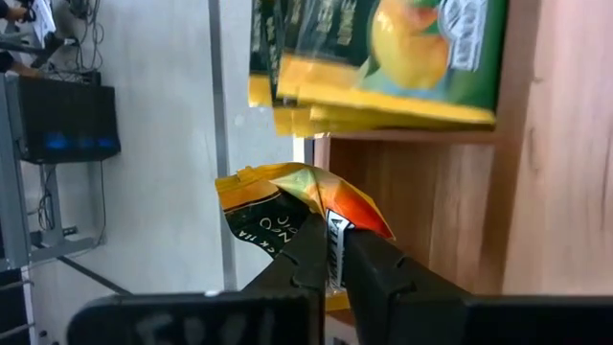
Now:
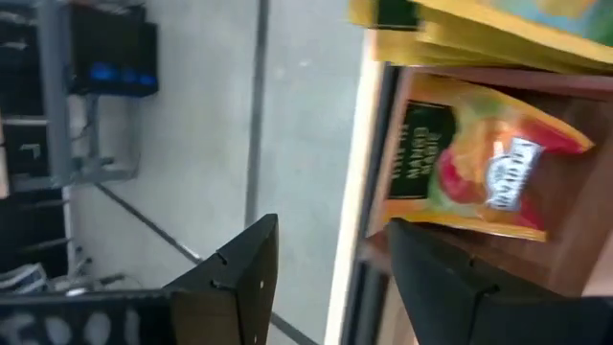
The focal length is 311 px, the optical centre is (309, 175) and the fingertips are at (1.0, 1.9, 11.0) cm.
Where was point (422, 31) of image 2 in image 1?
[310, 111]
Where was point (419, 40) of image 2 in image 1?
[310, 117]
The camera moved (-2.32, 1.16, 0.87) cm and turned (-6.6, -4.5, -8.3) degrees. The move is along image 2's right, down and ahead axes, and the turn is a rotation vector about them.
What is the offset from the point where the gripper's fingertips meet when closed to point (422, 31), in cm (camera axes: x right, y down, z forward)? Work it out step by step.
Same point in image 1: (310, 111)
Lens distortion: small
Corrected for the turn = (310, 111) rotated by (6.6, 4.5, 8.3) degrees = (347, 75)
Shift in x = 347 − 422 = -75 px
Pixels from centre = 347 − 309 = 38 px
Depth = (focal length × move right − pixels from centre × move ahead) ÷ shift = (311 × (-2.32) − 38 × 0.87) ÷ (-75) = (-721.52 − 33.06) ÷ (-75) = -754.58 ÷ (-75) = 10.1 cm
Right of the camera = (x − centre x) × depth ÷ focal length = (422 − 309) × 10.1 ÷ 311 = 3.7 cm
Down from the camera = (y − centre y) × depth ÷ focal length = (31 − 175) × 10.1 ÷ 311 = -4.7 cm
Offset = (right, down, depth) − fingertips = (3.7, -4.7, 10.1) − (1.0, 1.9, 11.0) = (2.7, -6.6, -0.9) cm
Is that point where the fingertips would close? no
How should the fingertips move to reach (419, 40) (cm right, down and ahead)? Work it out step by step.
Same point in image 1: (310, 117)
Lens distortion: small
Corrected for the turn = (310, 117) rotated by (6.6, 4.5, 8.3) degrees = (346, 81)
Shift in x = 346 − 419 = -73 px
Pixels from centre = 346 − 309 = 37 px
Depth = (focal length × move right − pixels from centre × move ahead) ÷ shift = (311 × (-2.32) − 37 × 0.87) ÷ (-73) = (-721.52 − 32.19) ÷ (-73) = -753.71 ÷ (-73) = 10.3 cm
Right of the camera = (x − centre x) × depth ÷ focal length = (419 − 309) × 10.3 ÷ 311 = 3.6 cm
Down from the camera = (y − centre y) × depth ÷ focal length = (40 − 175) × 10.3 ÷ 311 = -4.5 cm
Offset = (right, down, depth) − fingertips = (3.6, -4.5, 10.3) − (1.0, 1.9, 11.0) = (2.6, -6.4, -0.7) cm
Is that point where the fingertips would close? no
